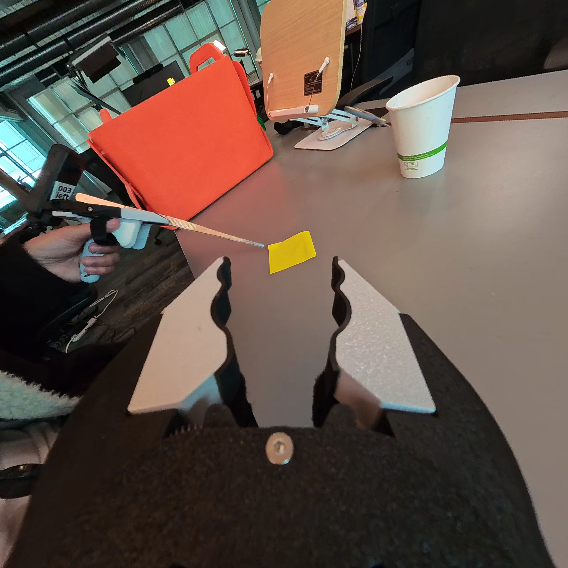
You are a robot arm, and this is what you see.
depth to the point at (414,236)	309 mm
measured distance the point at (414,236) to the point at (95,377)	470 mm
additional distance the point at (280,208) beyond the point at (95,377)	194 mm
sensor-to-point at (540,203) distance	264 mm
the point at (9,181) ↔ the point at (243,358) distance	5872 mm
